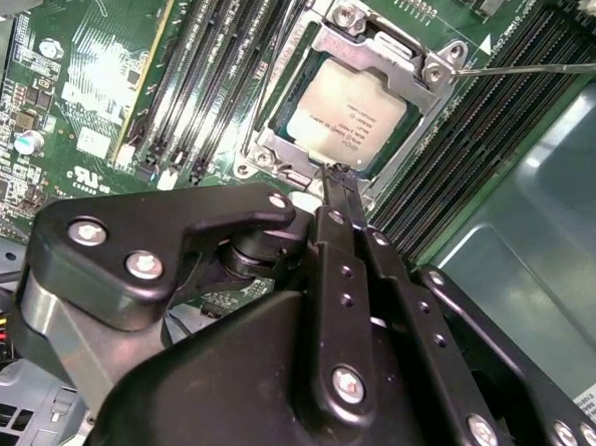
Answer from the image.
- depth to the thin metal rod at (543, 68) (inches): 5
